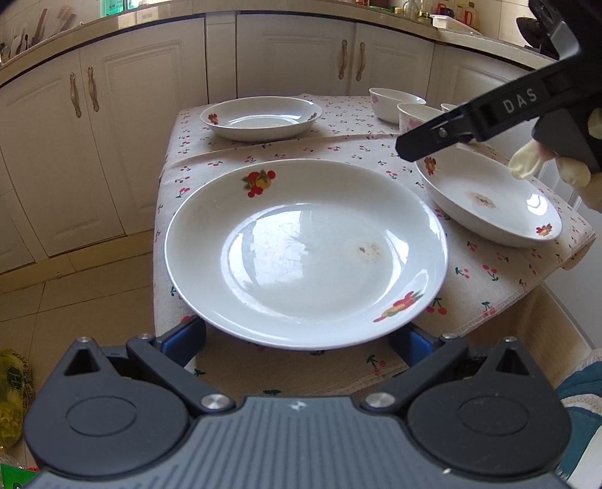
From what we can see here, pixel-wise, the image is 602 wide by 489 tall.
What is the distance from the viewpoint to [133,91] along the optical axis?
59.2cm

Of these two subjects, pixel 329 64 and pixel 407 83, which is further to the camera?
pixel 407 83

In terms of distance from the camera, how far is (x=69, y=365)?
0.062m

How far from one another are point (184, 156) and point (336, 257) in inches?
9.92

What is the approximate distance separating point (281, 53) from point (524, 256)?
2.660 feet

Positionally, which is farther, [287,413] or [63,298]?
[63,298]

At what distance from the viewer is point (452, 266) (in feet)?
0.622

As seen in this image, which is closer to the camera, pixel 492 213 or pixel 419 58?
pixel 492 213

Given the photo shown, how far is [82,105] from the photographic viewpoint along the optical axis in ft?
1.769

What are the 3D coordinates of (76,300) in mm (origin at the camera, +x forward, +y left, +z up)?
(778, 807, -173)

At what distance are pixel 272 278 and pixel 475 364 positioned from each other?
12.4cm

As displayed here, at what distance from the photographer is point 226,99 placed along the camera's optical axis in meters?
0.728

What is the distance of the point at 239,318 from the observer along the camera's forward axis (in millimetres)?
137

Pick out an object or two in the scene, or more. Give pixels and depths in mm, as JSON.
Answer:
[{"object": "white fruit-print plate", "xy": [305, 248], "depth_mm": 191}, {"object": "cherry-print cloth", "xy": [339, 151], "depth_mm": 337}]

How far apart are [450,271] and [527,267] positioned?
9.2 cm

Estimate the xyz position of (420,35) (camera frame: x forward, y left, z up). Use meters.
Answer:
(0.696, -0.431, 0.769)

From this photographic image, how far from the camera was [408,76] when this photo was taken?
0.851 meters

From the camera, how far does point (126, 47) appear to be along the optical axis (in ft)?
1.626
